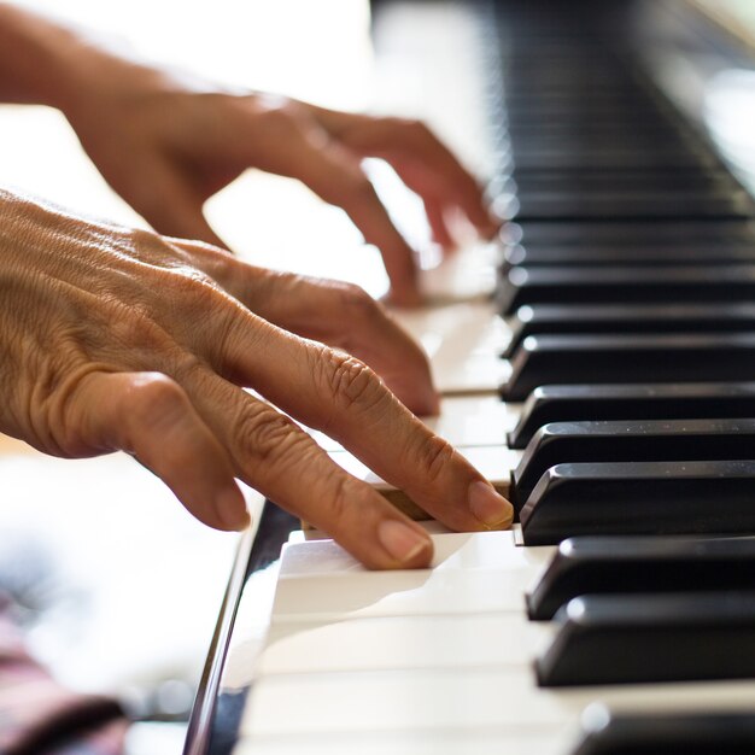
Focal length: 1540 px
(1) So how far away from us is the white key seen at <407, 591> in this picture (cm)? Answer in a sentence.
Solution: In this image, the depth of the white key seen at <407, 591> is roughly 27.9 centimetres.
